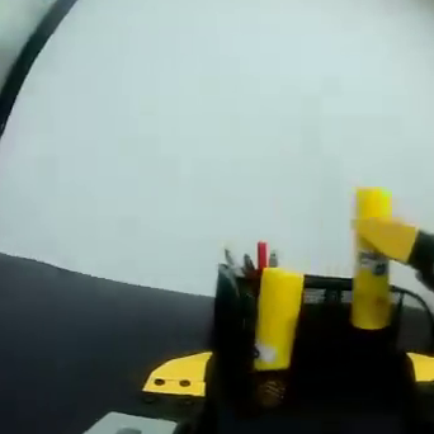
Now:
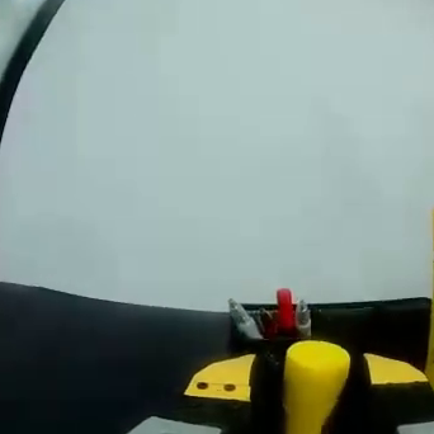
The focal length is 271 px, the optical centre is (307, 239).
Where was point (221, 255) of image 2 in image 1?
[202, 246]
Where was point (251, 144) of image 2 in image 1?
[237, 152]
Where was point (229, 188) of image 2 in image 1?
[214, 188]
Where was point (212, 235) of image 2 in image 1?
[196, 227]
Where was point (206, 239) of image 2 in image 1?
[190, 230]
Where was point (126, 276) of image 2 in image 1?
[115, 256]
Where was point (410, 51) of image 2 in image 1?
[385, 81]
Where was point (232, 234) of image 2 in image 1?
[213, 228]
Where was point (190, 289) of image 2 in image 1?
[172, 274]
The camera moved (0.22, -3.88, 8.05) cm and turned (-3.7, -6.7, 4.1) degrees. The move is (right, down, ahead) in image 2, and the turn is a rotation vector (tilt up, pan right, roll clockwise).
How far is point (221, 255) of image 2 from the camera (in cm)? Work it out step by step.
Match in image 1: (202, 246)
Lens distortion: too large to triangulate
Estimated depth ≈ 49.3 cm
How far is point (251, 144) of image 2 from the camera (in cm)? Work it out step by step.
Match in image 1: (237, 152)
Lens distortion: too large to triangulate
Estimated depth ≈ 50.2 cm
